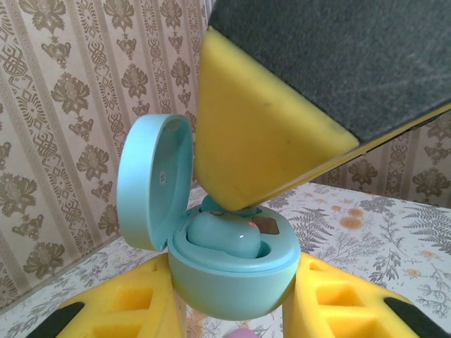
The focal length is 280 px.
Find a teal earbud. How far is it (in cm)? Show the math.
Pixel: (216, 230)
Endpoints: (191, 223), (260, 242)
Size in the image = sqrt((260 - 191)^2 + (242 - 223)^2) = 72 px
Real size: about 1.9 cm
Distance from the camera = focal length * real size / size in the image = 280 * 1.9 / 72 = 7.4 cm
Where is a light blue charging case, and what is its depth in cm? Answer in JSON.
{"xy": [226, 286], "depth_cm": 6.5}
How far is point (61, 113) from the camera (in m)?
0.48
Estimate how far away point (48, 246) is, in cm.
50.1
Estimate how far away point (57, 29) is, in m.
0.46
